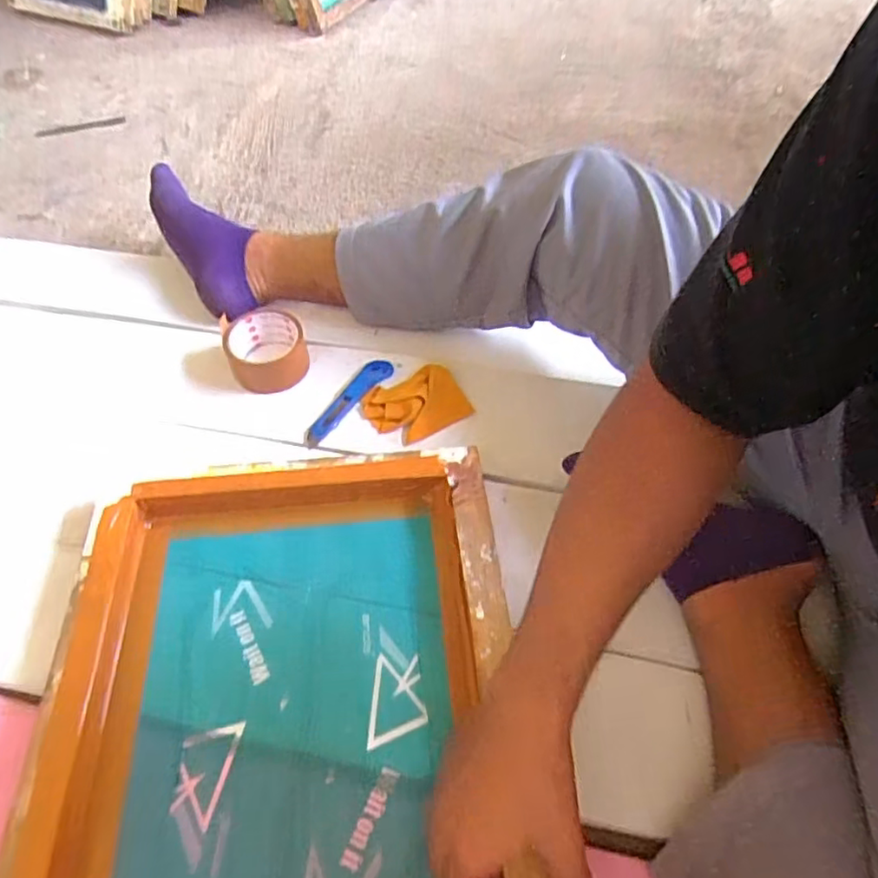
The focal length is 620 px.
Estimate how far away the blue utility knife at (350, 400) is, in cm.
71.4
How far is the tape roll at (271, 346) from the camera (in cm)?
72.9
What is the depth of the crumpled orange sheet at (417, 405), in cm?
70.6
